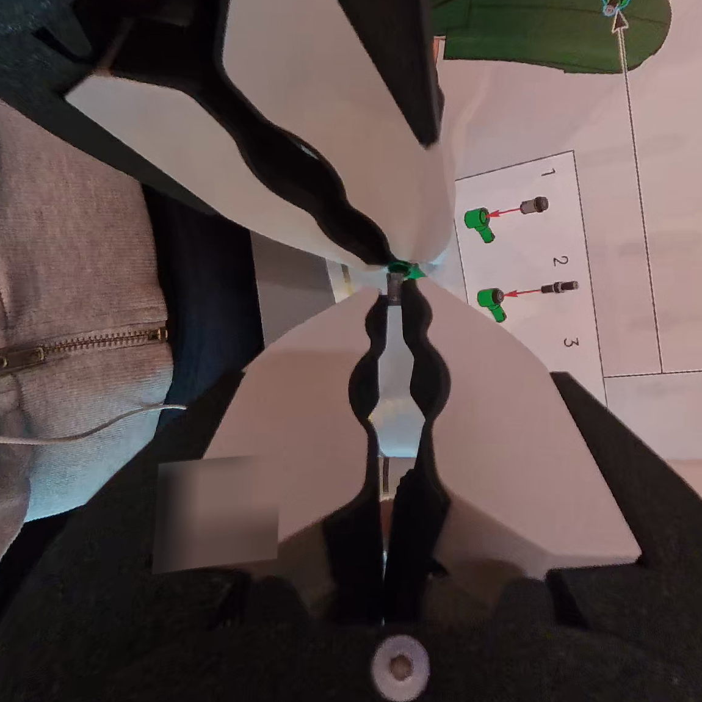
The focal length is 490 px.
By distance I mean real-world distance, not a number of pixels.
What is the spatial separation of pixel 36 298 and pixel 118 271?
0.035m

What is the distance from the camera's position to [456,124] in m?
0.137

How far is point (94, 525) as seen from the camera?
0.073 metres

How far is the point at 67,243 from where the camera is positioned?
22.4cm

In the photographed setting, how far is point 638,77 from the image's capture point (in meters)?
0.112

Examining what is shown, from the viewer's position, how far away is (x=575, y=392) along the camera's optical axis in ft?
0.283

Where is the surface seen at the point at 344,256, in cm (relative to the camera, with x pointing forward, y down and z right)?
(13.6, -2.7, 0.0)

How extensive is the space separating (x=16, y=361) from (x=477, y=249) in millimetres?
184

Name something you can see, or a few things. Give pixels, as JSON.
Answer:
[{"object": "short grey pin", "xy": [394, 289]}]

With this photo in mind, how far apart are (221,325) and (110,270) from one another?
7.1 centimetres

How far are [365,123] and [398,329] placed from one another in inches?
3.19

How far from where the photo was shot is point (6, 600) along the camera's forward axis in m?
0.367

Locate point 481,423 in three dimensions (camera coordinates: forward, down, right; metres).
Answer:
(0.082, 0.012, 0.023)

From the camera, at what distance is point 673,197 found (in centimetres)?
11.5

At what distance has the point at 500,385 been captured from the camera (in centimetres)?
8.9
